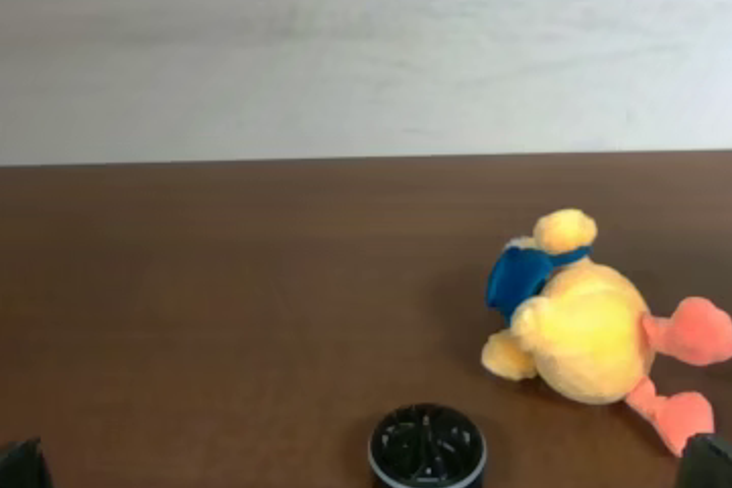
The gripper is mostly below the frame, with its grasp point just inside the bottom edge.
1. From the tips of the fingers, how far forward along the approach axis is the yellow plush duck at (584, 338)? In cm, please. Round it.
18 centimetres more.
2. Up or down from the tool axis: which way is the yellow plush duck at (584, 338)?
The gripper should go down.
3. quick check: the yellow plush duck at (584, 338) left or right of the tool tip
Right, that's it.
